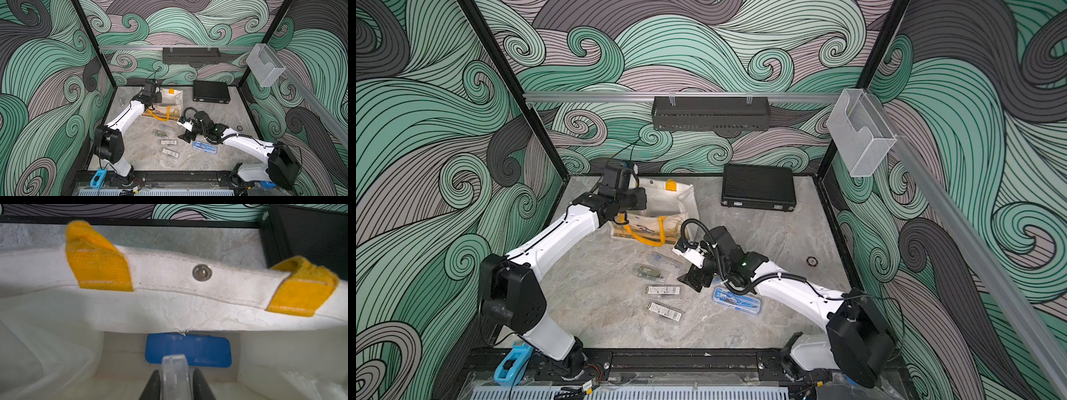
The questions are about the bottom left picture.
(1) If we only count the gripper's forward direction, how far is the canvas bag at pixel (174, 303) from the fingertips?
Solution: 35 millimetres
